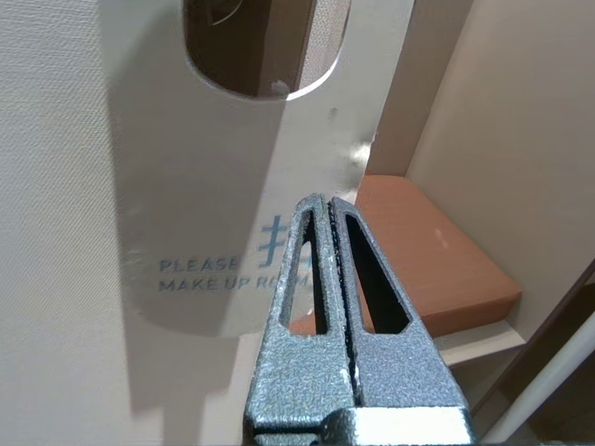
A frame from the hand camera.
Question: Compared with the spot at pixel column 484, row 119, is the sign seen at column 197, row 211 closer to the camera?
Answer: yes

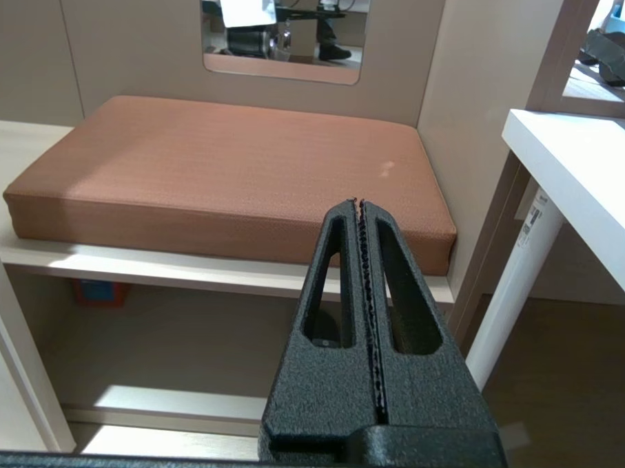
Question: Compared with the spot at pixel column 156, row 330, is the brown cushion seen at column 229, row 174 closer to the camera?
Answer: yes

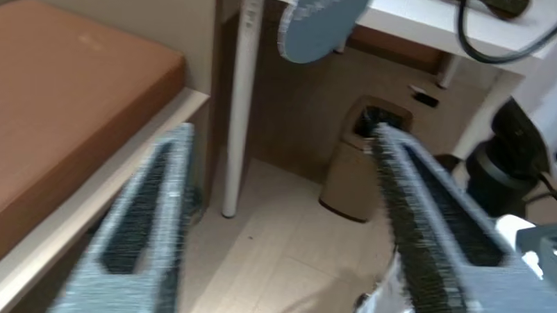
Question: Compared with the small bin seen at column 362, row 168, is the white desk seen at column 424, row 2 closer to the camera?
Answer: yes

